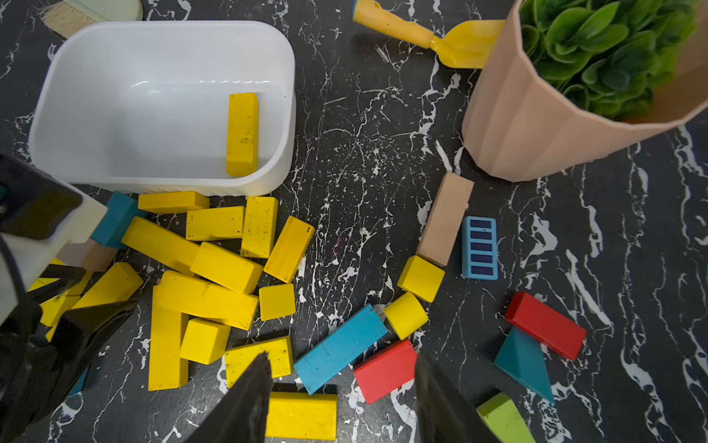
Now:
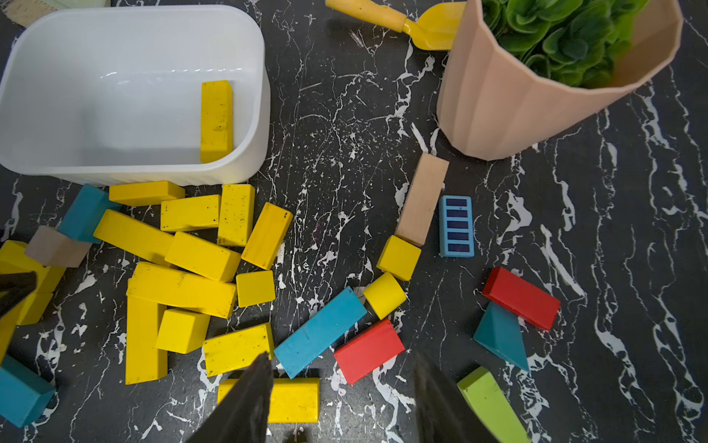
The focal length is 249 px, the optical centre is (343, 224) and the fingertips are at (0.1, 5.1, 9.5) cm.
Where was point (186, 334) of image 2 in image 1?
[209, 345]
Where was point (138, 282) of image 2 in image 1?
[164, 290]
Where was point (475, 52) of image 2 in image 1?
[511, 80]
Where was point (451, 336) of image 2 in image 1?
[472, 359]
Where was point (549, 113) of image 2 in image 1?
[585, 143]
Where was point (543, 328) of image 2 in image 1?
[567, 357]
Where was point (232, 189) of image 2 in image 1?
[256, 202]
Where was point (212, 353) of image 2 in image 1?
[233, 364]
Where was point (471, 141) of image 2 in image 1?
[498, 162]
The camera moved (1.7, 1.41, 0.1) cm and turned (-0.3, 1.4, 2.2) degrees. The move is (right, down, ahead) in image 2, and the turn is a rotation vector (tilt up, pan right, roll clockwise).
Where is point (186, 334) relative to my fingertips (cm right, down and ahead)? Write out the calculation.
Same point in image 1: (209, 345)
Lens distortion: small
Corrected for the turn = (209, 345) rotated by (0.3, -1.4, -2.2) degrees = (206, 350)
Disparity in x = 206 - 186 = 20 px
Pixels from centre = 206 - 343 = -137 px
Depth = (focal length * move right - pixels from centre * move ahead) / disparity = (249 * 1.7 - (-137) * 0.1) / 20 = (423.3 - (-13.7)) / 20 = 437 / 20 = 21.9 cm
Right of the camera ≈ -13.9 cm
Down from the camera ≈ 9.0 cm
From the fingertips = (right, down, depth) - fingertips = (-13.9, 9.0, 21.9) - (0.1, 5.1, 9.5) = (-14.0, 3.9, 12.4) cm
Would the fingertips close on that exact spot? no
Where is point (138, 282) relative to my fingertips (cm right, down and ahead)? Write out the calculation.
Same point in image 1: (164, 290)
Lens distortion: small
Corrected for the turn = (164, 290) rotated by (0.3, -1.4, -2.2) degrees = (158, 297)
Disparity in x = 158 - 138 = 20 px
Pixels from centre = 158 - 343 = -185 px
Depth = (focal length * move right - pixels from centre * move ahead) / disparity = (249 * 1.7 - (-185) * 0.1) / 20 = (423.3 - (-18.5)) / 20 = 441.8 / 20 = 22.1 cm
Right of the camera ≈ -18.3 cm
Down from the camera ≈ 4.8 cm
From the fingertips = (right, down, depth) - fingertips = (-18.3, 4.8, 22.1) - (0.1, 5.1, 9.5) = (-18.4, -0.3, 12.6) cm
Would the fingertips close on that exact spot? no
